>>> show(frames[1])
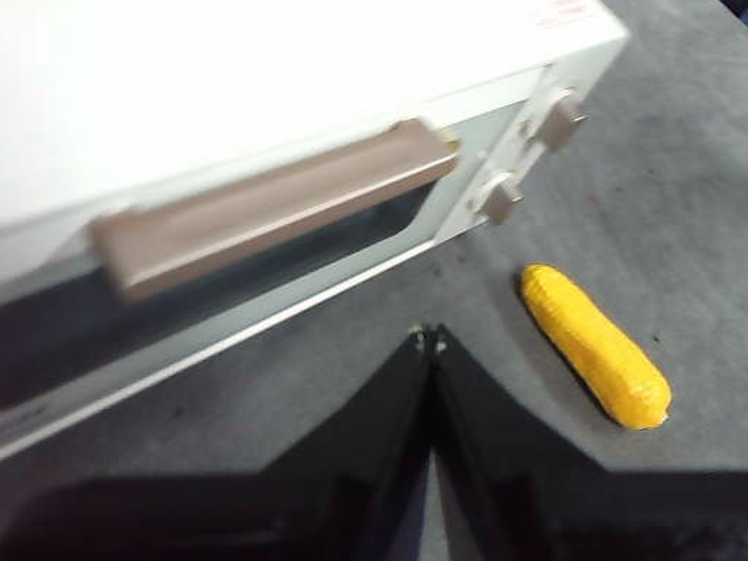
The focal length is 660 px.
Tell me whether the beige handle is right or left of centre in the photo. left
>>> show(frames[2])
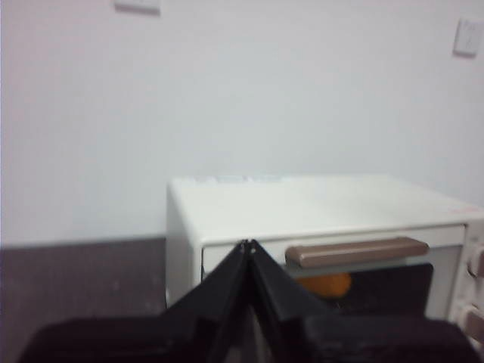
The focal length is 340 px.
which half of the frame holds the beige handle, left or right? right
